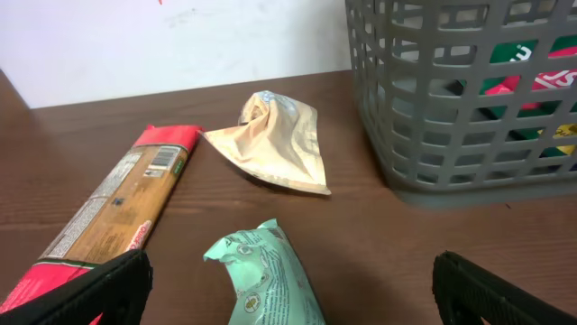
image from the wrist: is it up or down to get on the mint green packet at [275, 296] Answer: Direction: down.
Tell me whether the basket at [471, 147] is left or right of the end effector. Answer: That's right.
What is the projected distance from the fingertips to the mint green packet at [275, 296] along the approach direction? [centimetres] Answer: Close to 6.7 cm.
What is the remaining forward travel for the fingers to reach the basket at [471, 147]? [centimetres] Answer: 14.6 cm in the pointing direction.
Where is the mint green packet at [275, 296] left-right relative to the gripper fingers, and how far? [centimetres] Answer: 1.0 cm to the left or so.
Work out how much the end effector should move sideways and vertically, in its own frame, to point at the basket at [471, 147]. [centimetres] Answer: Go 14.7 cm to the right and 2.0 cm down.
